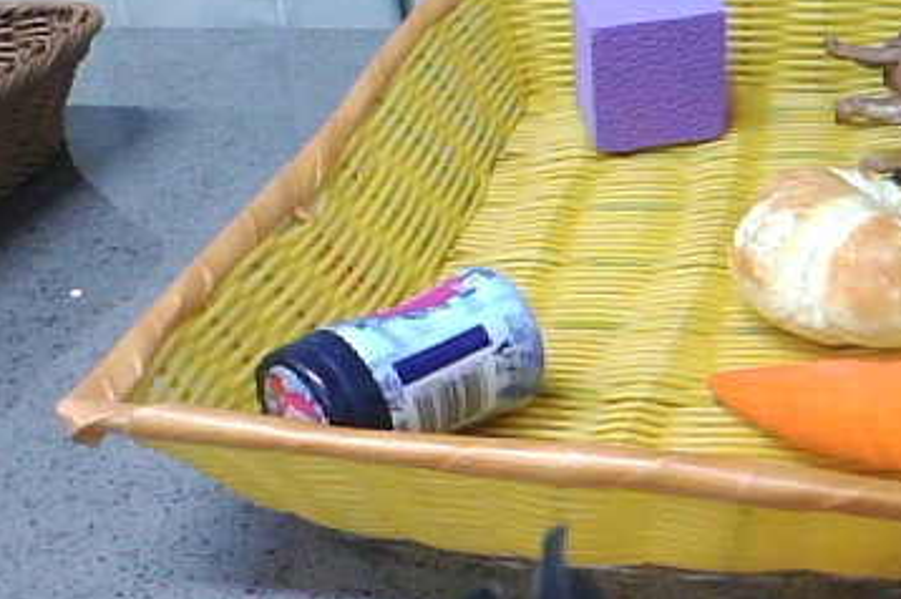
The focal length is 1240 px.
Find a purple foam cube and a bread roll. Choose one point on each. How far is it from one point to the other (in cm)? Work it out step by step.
Purple foam cube: pixel (653, 28), depth ≈ 52.9 cm
Bread roll: pixel (844, 260), depth ≈ 40.5 cm
Offset in the image plane ≈ 11.7 cm
Depth offset = 52.9 - 40.5 = 12.4 cm
Straight-line distance = √(offset in the image plane² + depth offset²) = √(11.7² + 12.4²) = 17.0 cm
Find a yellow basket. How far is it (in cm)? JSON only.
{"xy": [451, 164], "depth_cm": 54.3}
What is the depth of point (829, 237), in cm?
41.0
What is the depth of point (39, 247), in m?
0.57
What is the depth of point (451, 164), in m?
0.54
